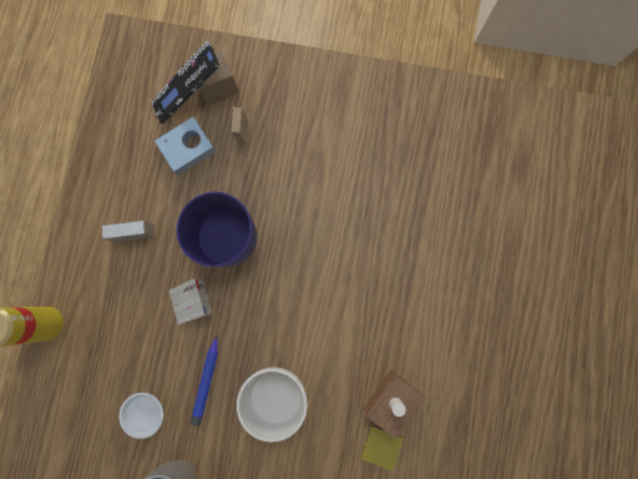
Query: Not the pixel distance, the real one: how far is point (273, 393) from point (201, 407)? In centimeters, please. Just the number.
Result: 11.1
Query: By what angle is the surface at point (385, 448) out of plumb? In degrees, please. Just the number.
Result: 90
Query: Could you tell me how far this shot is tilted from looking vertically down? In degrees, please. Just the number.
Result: 7
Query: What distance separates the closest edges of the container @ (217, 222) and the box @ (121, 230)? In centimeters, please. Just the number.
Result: 6.8
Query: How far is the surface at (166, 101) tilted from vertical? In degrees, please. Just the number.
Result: 52
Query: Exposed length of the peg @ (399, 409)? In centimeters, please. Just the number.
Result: 3.5
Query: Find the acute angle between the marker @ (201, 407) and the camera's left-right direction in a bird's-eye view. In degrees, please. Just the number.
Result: 77
